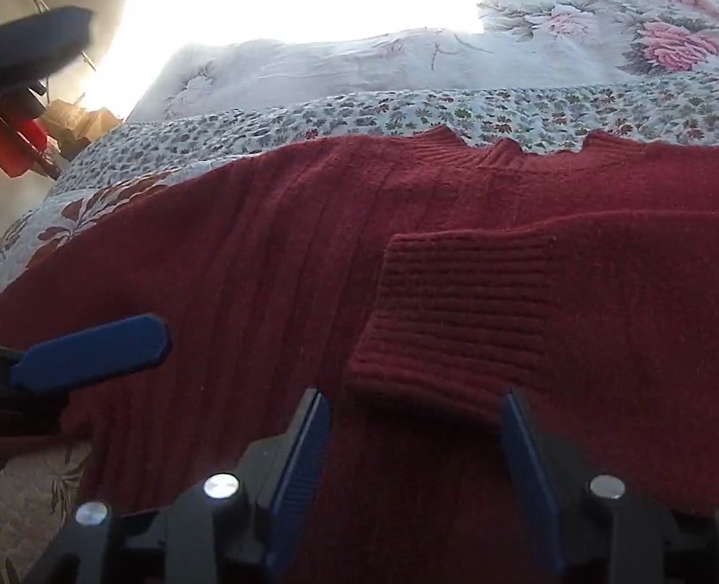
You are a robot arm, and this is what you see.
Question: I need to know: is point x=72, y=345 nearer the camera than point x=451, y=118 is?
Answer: Yes

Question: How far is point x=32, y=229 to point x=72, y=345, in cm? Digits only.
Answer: 32.6

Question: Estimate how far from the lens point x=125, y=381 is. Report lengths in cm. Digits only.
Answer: 23.7

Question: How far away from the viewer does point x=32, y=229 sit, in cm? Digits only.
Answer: 36.7

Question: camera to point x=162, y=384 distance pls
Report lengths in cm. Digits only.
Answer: 21.9

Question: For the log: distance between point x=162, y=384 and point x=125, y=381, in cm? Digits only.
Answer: 3.8

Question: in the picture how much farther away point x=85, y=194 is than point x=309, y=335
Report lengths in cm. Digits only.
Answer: 17.9

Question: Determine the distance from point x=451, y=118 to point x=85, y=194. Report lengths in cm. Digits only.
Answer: 33.7

